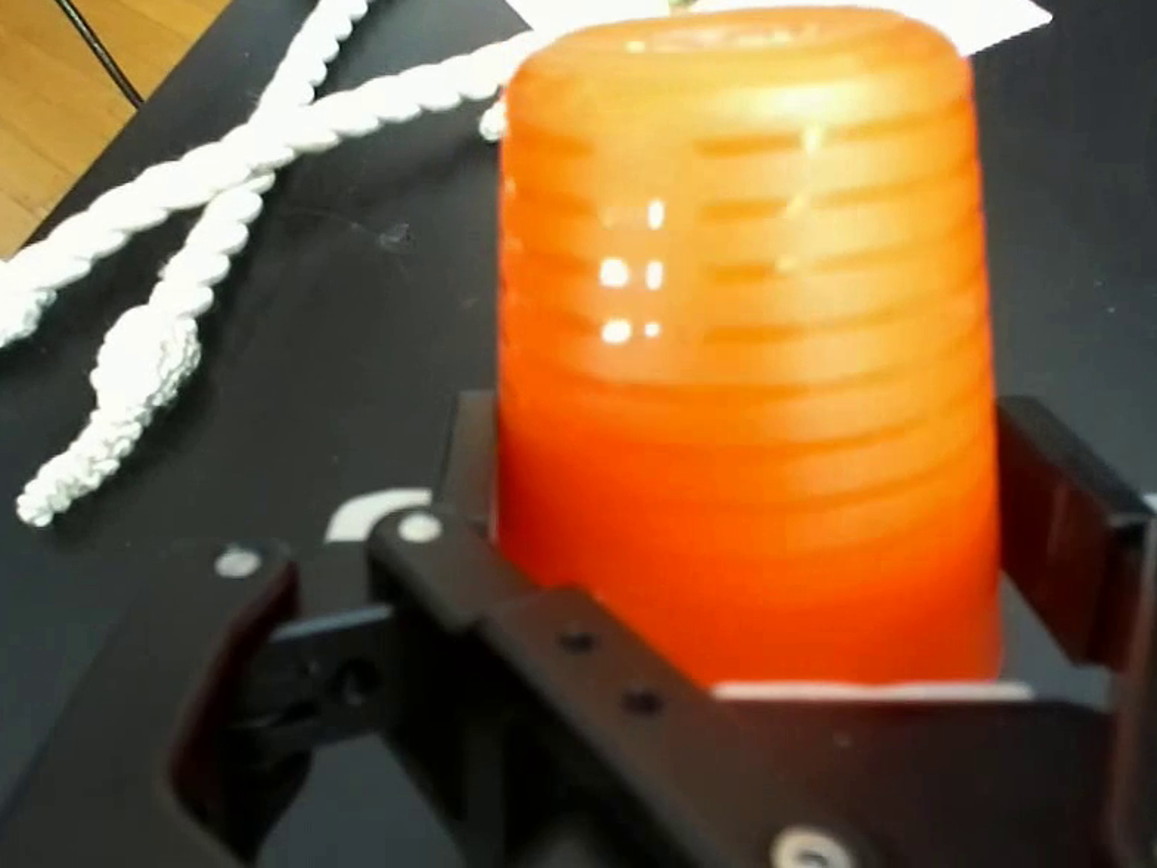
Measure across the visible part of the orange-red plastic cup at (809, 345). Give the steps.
Actual span ≈ 6.4 cm
Edges: (499, 353), (989, 341)
Span in the image = √((989 − 499)² + (353 − 341)²) = 490 px
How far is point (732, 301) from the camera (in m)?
0.126
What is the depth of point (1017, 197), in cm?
26.8
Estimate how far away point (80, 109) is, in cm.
124.4
